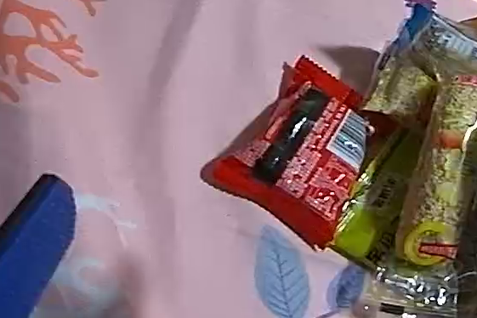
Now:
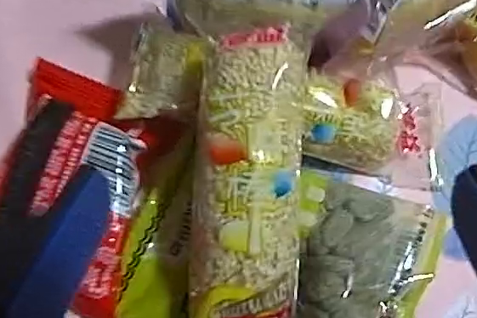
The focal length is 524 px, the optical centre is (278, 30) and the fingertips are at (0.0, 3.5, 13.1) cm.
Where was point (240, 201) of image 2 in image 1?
[452, 171]
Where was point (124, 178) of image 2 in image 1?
[362, 147]
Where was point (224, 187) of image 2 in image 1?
[444, 161]
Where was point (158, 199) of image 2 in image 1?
[373, 168]
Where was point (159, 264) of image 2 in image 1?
[365, 210]
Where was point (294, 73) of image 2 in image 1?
out of view
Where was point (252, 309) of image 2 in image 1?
[442, 239]
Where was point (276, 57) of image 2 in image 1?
out of view
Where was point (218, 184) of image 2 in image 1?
[440, 159]
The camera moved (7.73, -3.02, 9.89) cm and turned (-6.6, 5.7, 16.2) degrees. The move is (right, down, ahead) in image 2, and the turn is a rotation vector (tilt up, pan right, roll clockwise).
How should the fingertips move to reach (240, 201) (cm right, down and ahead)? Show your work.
Same point in image 1: (452, 171)
Lens distortion: too large to triangulate
Depth ≈ 13.7 cm
Right of the camera = (x - centre x) * depth / focal length = (240 - 278) * 13.7 / 524 = -1.0 cm
Down from the camera = (y - centre y) * depth / focal length = (201 - 30) * 13.7 / 524 = 4.5 cm
Offset = (right, down, depth) - fingertips = (-1.0, 4.5, 13.7) - (0.0, 3.5, 13.1) = (-1.0, 1.0, 0.6) cm
Is that point where the fingertips would close? maybe
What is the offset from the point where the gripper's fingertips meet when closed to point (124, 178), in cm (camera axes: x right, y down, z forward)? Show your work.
Same point in image 1: (362, 147)
Lens distortion: large, but it mostly cancels out here
Without the rotation = (362, 147) rotated by (6.6, -5.7, -16.2) degrees = (329, 65)
Shift in x = 329 - 124 = 205 px
Pixels from centre = 329 - 278 = 51 px
Depth = (focal length * move right - pixels from centre * move ahead) / shift = (524 * 7.73 - 51 * 9.89) / 205 = (4050.52 - 504.39) / 205 = 3546.13 / 205 = 17.3 cm
Right of the camera ≈ -5.4 cm
Down from the camera ≈ 5.2 cm
Offset = (right, down, depth) - fingertips = (-5.4, 5.2, 17.3) - (0.0, 3.5, 13.1) = (-5.4, 1.7, 4.2) cm
Is that point where the fingertips would close? no
